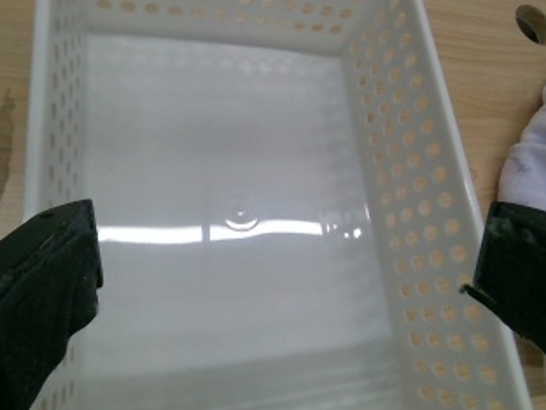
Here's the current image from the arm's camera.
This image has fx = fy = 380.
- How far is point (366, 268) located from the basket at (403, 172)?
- 69 millimetres
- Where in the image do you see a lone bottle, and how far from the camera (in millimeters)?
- I can't spot any lone bottle.
